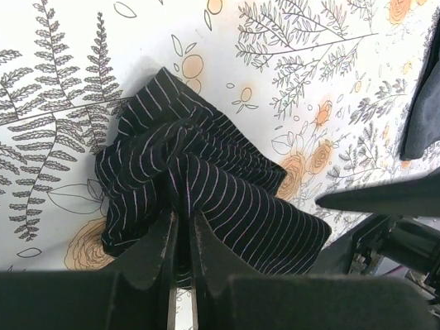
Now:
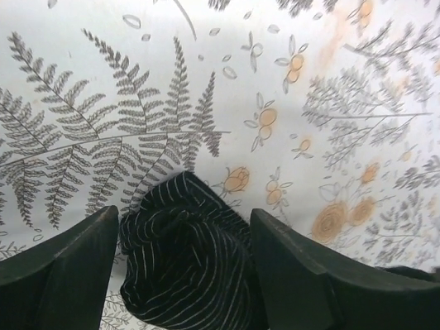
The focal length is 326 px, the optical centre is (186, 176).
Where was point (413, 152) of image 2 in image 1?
[363, 81]
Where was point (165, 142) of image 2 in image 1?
[53, 127]
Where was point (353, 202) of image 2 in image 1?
[310, 149]
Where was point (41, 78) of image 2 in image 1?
out of view
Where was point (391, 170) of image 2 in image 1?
[344, 105]
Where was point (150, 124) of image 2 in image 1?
[20, 105]
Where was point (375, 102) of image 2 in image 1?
[319, 27]
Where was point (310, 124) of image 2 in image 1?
[248, 66]
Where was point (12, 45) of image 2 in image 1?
out of view
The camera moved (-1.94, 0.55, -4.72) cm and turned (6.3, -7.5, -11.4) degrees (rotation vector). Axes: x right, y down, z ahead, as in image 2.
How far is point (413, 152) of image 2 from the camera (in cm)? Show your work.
In image 1: (363, 81)
Lens distortion: small
With the camera's turn undone = (363, 81) rotated by (-6.3, 7.5, 11.4) degrees = (431, 155)
Shift in x = 431 - 413 = 18 px
Pixels from centre = 431 - 186 = 245 px
Depth = (focal length · move right - pixels from centre · move ahead) / shift = (326 · (-1.94) - 245 · (-4.72)) / 18 = (-632.44 - (-1156.4)) / 18 = 523.96 / 18 = 29.1 cm
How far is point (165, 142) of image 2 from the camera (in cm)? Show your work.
In image 1: (53, 127)
Lens distortion: small
With the camera's turn undone = (53, 127) rotated by (-6.3, 7.5, 11.4) degrees = (110, 145)
Shift in x = 110 - 165 = -55 px
Pixels from centre = 110 - 186 = -76 px
Depth = (focal length · move right - pixels from centre · move ahead) / shift = (326 · (-1.94) - (-76) · (-4.72)) / (-55) = (-632.44 - 358.72) / (-55) = -991.16 / (-55) = 18.0 cm
